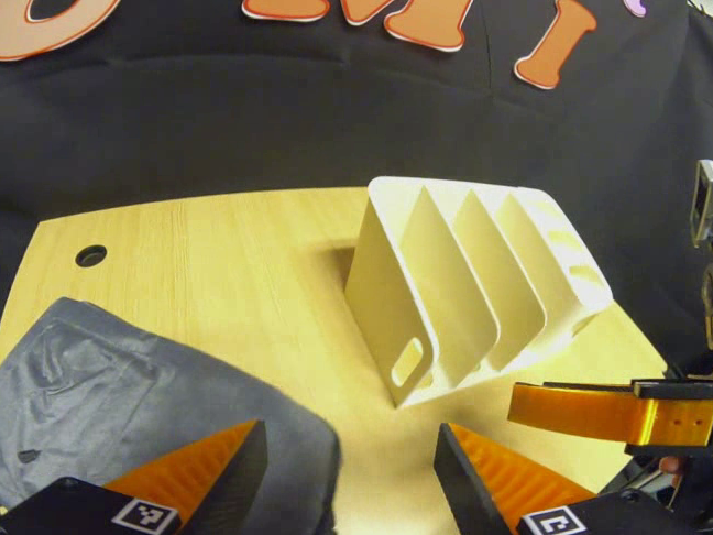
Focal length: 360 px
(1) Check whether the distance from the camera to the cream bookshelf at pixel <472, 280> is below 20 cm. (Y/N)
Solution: N
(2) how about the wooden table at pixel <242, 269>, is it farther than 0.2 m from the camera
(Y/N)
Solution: Y
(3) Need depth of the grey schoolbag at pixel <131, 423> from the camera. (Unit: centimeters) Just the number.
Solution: 28.0
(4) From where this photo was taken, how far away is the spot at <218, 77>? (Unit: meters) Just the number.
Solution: 0.445
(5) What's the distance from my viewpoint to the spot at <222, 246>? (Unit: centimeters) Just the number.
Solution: 56.3
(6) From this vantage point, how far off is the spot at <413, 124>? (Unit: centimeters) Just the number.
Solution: 66.7
